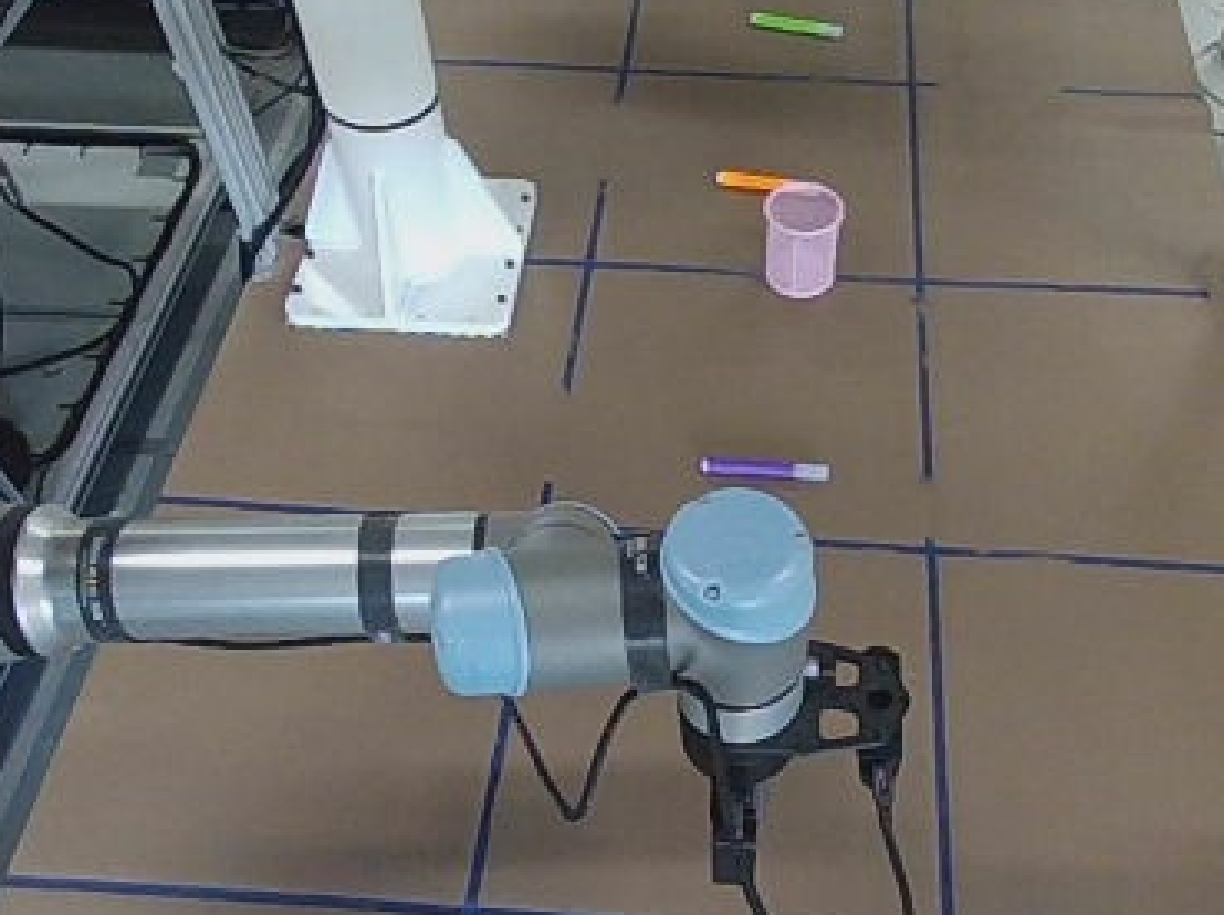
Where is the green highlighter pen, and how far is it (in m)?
(774, 21), 1.777 m
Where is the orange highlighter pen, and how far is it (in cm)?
(724, 177), 157.2 cm
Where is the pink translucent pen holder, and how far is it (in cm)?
(801, 233), 139.5 cm
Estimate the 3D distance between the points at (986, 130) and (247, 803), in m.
1.250
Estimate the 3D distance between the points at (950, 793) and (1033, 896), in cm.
11.1
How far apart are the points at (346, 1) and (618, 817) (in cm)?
80.4
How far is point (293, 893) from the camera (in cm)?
103.4
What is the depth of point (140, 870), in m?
1.046
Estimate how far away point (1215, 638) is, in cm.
118.4
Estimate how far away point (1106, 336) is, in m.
1.417
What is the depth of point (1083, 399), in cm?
135.6
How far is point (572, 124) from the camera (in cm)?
164.6
